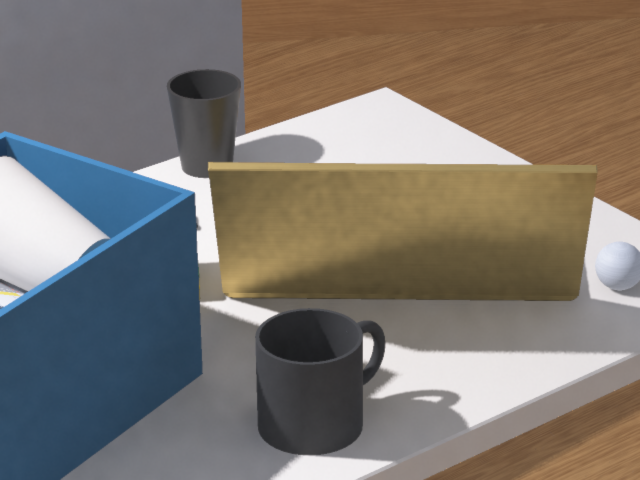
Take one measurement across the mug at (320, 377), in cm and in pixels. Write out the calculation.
True size ≈ 11.7 cm
Endpoints: (320, 309), (320, 454)
Apparent size = 454 - 309 = 145 px
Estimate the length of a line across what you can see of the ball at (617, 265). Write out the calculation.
True size ≈ 4.1 cm
Endpoints: (617, 242), (617, 289)
Apparent size = 289 - 242 = 47 px
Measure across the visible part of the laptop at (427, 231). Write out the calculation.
True size ≈ 31.0 cm
Endpoints: (215, 230), (587, 233)
Apparent size = √((587 - 215)² + (233 - 230)²) = 372 px
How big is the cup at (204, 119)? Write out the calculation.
True size ≈ 10.7 cm
Endpoints: (204, 69), (204, 177)
Apparent size = 177 - 69 = 108 px
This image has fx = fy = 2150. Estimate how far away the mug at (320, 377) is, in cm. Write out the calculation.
Depth = focal length · true size / apparent size = 2150 · 11.7 / 145 = 173.5 cm
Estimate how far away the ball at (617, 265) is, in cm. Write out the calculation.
Depth = focal length · true size / apparent size = 2150 · 4.1 / 47 = 187.6 cm
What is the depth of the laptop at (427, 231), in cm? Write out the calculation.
Depth = focal length · true size / apparent size = 2150 · 31.0 / 372 = 179.2 cm
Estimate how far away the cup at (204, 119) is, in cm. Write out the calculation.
Depth = focal length · true size / apparent size = 2150 · 10.7 / 108 = 213.0 cm
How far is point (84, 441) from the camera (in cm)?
166.1
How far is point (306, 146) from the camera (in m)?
2.148
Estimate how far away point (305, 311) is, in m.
1.704
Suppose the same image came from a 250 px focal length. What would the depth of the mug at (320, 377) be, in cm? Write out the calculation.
Depth = focal length · true size / apparent size = 250 · 11.7 / 145 = 20.2 cm
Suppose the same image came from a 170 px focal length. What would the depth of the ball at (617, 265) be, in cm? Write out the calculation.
Depth = focal length · true size / apparent size = 170 · 4.1 / 47 = 14.8 cm
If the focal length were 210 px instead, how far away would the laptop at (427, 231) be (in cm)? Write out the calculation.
Depth = focal length · true size / apparent size = 210 · 31.0 / 372 = 17.5 cm
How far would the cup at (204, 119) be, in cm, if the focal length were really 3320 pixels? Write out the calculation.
Depth = focal length · true size / apparent size = 3320 · 10.7 / 108 = 328.9 cm
